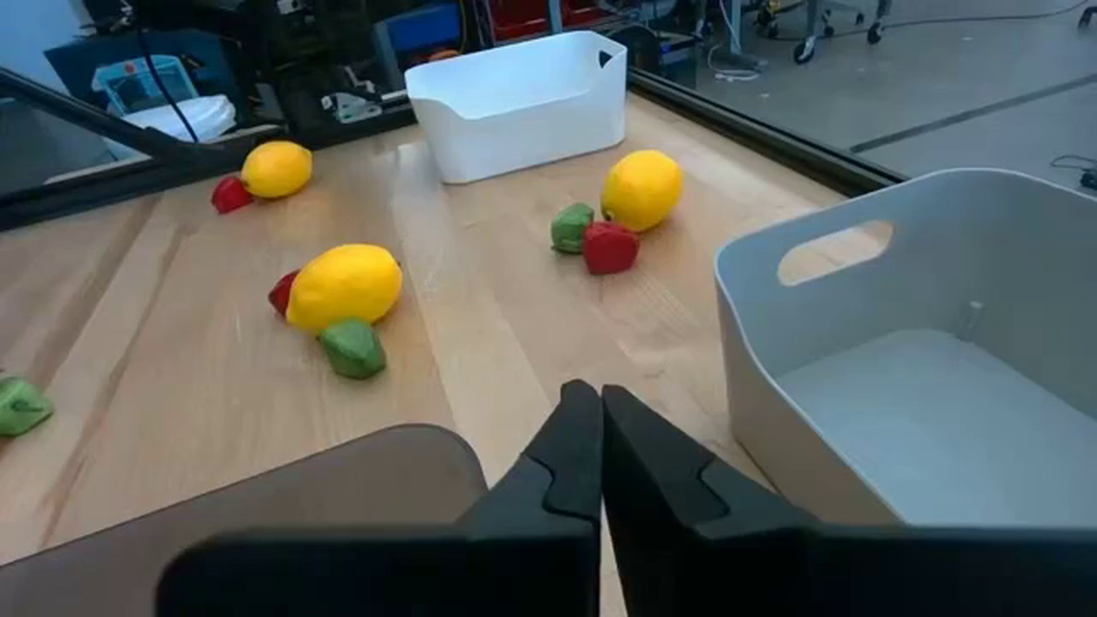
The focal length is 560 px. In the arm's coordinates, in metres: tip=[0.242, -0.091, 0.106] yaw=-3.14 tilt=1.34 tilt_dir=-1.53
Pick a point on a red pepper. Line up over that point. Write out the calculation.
Red pepper: pixel (611, 242)
Spot straight below the gripper: below the image
Offset right in the image: about 0.010 m
Offset up in the image: about 0.227 m
Image right, in the arm's axes = (cos(yaw), sin(yaw)) = (cos(-3.14), sin(-3.14)) = (-1.000, -0.002)
Image up, in the arm's axes = (-sin(yaw), cos(yaw)) = (0.002, -1.000)
Move = offset right * image right + offset up * image up = 0.010 * (-1.000, -0.002) + 0.227 * (0.002, -1.000) = (-0.010, -0.227) m
New position = tip + move = (0.242, -0.091) + (-0.010, -0.227) = (0.232, -0.318) m
Distance to move = sqrt((-0.010)^2 + (-0.227)^2) = 0.227 m
Lined up before the move (within 0.02 m)? 0.227 >= 0.02, so no
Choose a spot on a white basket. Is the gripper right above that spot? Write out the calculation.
White basket: pixel (511, 129)
Spot straight below the gripper: below the image
Offset right in the image: about -0.057 m
Offset up in the image: about 0.405 m
Image right, in the arm's axes = (cos(yaw), sin(yaw)) = (cos(-3.14), sin(-3.14)) = (-1.000, -0.002)
Image up, in the arm's axes = (-sin(yaw), cos(yaw)) = (0.002, -1.000)
Move = offset right * image right + offset up * image up = -0.057 * (-1.000, -0.002) + 0.405 * (0.002, -1.000) = (0.058, -0.405) m
New position = tip + move = (0.242, -0.091) + (0.058, -0.405) = (0.300, -0.496) m
Distance to move = sqrt(0.058^2 + (-0.405)^2) = 0.409 m
Lined up (within 0.02 m)? 0.409 >= 0.02, so no
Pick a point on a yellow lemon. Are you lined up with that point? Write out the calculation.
Yellow lemon: pixel (348, 283)
Spot straight below the gripper: below the image
Offset right in the image: about -0.143 m
Offset up in the image: about 0.196 m
Image right, in the arm's axes = (cos(yaw), sin(yaw)) = (cos(-3.14), sin(-3.14)) = (-1.000, -0.002)
Image up, in the arm's axes = (-sin(yaw), cos(yaw)) = (0.002, -1.000)
Move = offset right * image right + offset up * image up = -0.143 * (-1.000, -0.002) + 0.196 * (0.002, -1.000) = (0.143, -0.196) m
New position = tip + move = (0.242, -0.091) + (0.143, -0.196) = (0.385, -0.287) m
Distance to move = sqrt(0.143^2 + (-0.196)^2) = 0.243 m
Lined up (within 0.02 m)? 0.243 >= 0.02, so no
